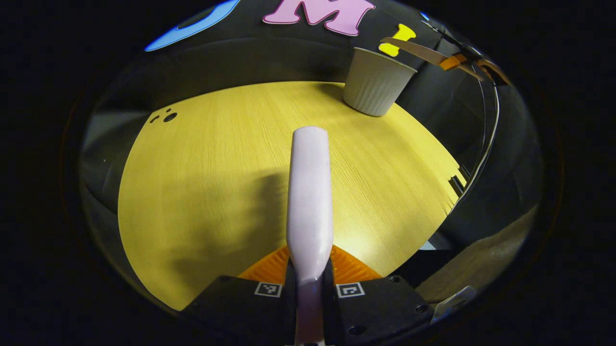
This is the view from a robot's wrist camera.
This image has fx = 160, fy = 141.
Estimate the camera's range to the white ribbed garbage bin near 375,84.
[A] 16.8 centimetres [B] 23.9 centimetres [C] 33.8 centimetres
C
Estimate the camera's range to the yellow tabletop near 202,182.
[A] 43.4 centimetres [B] 23.6 centimetres
B
Estimate the camera's range to the pale lilac broom near 311,192.
[A] 6.5 centimetres [B] 3.4 centimetres [C] 23.0 centimetres [D] 12.2 centimetres
D
Estimate the camera's range to the surface at 382,169.
[A] 32.3 centimetres [B] 18.7 centimetres
A
Estimate the camera's range to the surface at 303,245.
[A] 6.2 centimetres [B] 3.8 centimetres [C] 10.2 centimetres [D] 2.3 centimetres
C
Estimate the camera's range to the surface at 351,219.
[A] 24.7 centimetres [B] 49.8 centimetres
A
How far does the surface at 226,228 lie from the point of view of this shot?
[A] 20.5 centimetres [B] 29.7 centimetres
A
